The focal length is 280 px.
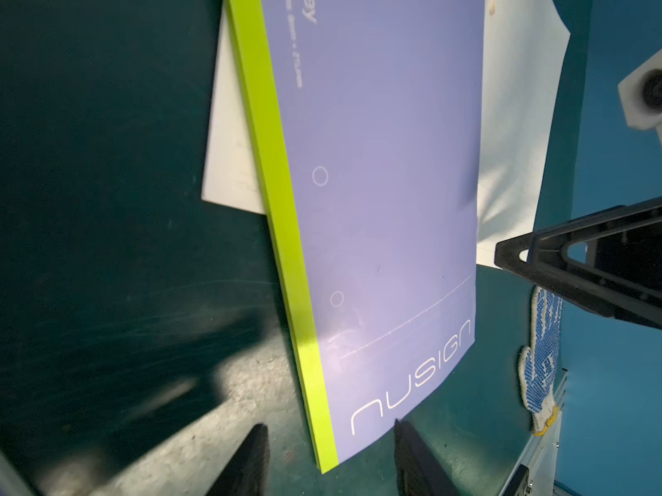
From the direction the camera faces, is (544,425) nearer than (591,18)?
No

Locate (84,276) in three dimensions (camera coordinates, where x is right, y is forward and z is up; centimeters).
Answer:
(-6.7, 7.6, -0.7)

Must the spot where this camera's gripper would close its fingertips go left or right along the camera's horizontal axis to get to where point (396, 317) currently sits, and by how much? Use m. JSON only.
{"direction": "right", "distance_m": 0.036}

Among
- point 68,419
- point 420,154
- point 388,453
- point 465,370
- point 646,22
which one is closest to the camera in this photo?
point 68,419

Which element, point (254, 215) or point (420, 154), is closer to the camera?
point (254, 215)

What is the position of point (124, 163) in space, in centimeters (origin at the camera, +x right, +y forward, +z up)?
(-5.8, 8.0, 2.2)

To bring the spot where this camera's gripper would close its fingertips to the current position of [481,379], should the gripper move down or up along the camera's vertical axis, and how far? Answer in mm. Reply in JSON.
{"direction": "down", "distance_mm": 59}

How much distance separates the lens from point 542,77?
0.786 ft

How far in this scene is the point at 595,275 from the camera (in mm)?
140

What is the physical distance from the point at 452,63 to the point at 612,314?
15.9 centimetres

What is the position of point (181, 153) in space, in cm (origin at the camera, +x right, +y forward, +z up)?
(-4.6, 8.8, 2.7)

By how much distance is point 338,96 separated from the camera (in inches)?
4.46

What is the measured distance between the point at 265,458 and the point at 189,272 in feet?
0.202

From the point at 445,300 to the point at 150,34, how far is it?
18.7 cm

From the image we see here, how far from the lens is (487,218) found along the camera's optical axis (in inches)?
8.26

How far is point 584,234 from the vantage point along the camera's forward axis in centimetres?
14.5

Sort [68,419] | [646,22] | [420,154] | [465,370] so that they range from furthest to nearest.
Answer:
1. [646,22]
2. [465,370]
3. [420,154]
4. [68,419]

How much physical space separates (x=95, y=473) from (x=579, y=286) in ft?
0.712

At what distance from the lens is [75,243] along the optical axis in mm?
75

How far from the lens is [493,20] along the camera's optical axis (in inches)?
7.03

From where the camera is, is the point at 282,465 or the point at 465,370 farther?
the point at 465,370

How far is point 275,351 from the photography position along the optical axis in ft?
0.374

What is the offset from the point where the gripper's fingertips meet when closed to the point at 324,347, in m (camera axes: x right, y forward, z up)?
(-0.004, 0.033, 0.012)

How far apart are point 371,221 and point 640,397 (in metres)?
0.598

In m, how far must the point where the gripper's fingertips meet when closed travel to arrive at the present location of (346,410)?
0.053

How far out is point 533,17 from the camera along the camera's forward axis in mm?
216

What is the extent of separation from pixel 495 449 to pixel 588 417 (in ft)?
1.127
